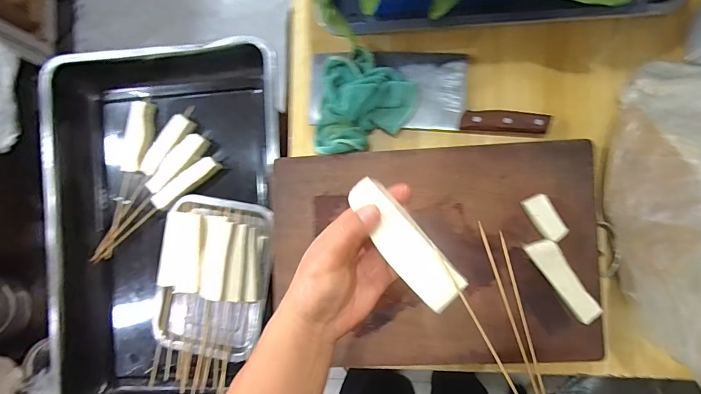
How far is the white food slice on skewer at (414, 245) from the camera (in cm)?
33.4
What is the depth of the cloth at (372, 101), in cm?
55.6
